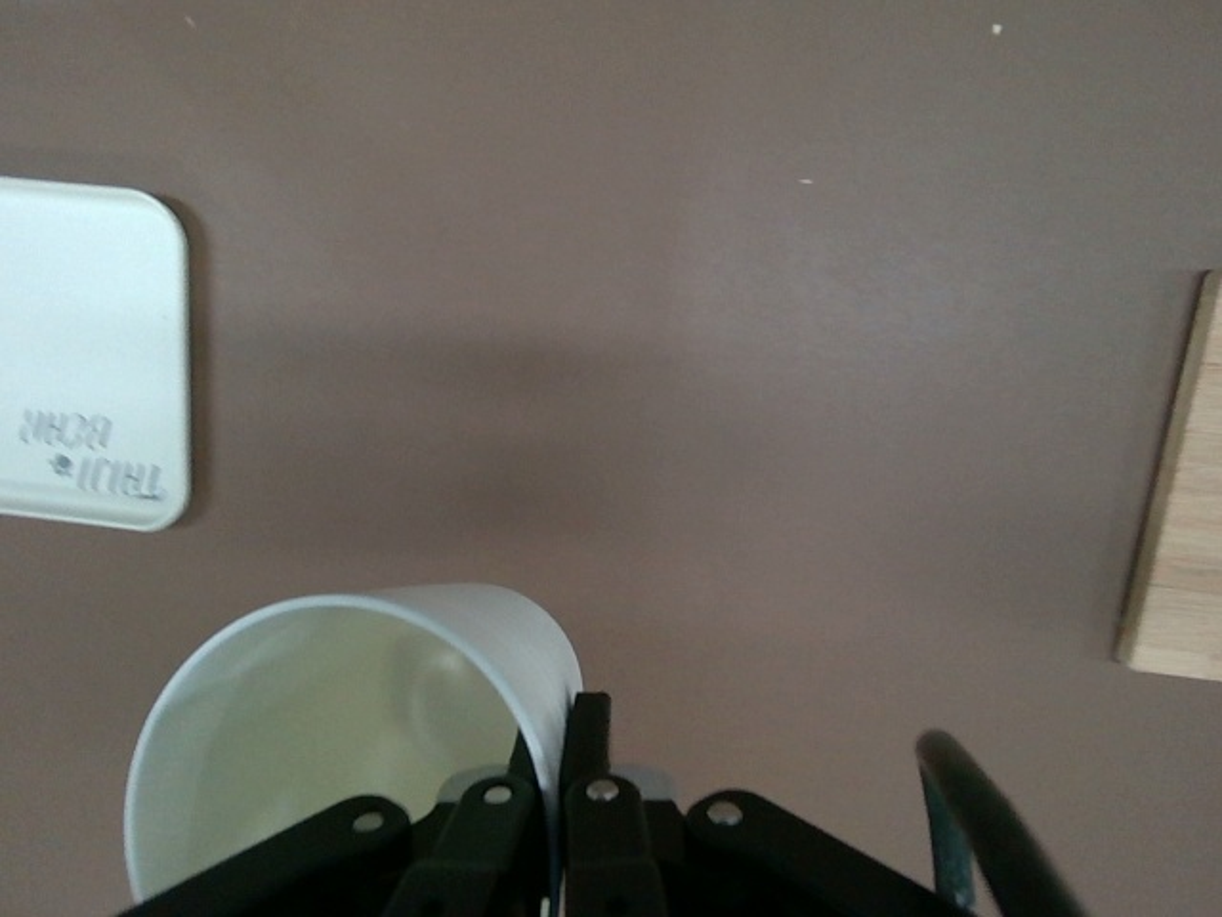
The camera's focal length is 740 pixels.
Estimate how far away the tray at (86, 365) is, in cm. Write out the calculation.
Real size ≈ 22.3 cm
Opposite edges: (96, 186), (96, 524)
Size in pixels = 524 − 186 = 338 px
Distance from the camera = focal length × real size ÷ size in pixels = 740 × 22.3 ÷ 338 = 48.8 cm
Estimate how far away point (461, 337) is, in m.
0.46
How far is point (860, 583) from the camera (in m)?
0.46
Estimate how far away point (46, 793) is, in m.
0.55
